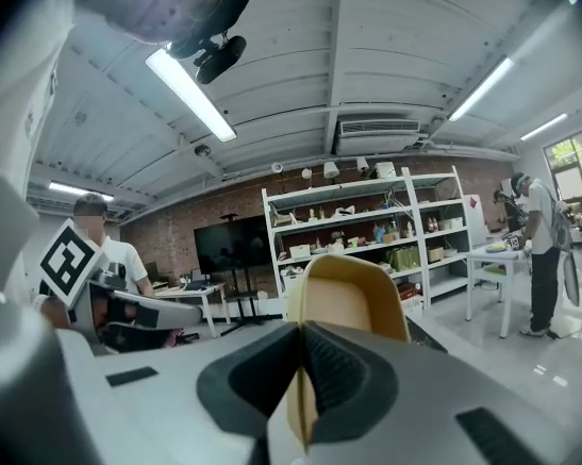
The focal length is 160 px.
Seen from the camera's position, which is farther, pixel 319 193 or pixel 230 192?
pixel 230 192

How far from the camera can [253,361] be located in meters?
0.068

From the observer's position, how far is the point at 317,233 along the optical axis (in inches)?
100.41

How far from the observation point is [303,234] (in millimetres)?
2577

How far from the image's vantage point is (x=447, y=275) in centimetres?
209.9

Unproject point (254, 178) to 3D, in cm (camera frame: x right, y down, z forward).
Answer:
(-66.8, -100.1, 285.8)

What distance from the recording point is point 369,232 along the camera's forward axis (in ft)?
7.998

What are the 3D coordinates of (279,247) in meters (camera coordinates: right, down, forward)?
(-0.191, 0.241, 2.583)

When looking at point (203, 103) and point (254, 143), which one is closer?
point (203, 103)

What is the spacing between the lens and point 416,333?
0.559 m

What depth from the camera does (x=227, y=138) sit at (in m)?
1.705

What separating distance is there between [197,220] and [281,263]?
2.084m

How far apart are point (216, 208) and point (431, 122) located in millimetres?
4236

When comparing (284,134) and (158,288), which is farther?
(158,288)

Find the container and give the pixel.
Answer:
(347, 292)

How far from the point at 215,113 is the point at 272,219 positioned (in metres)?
1.523

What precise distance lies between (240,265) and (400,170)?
124.87 inches

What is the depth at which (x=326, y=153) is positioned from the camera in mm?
2645
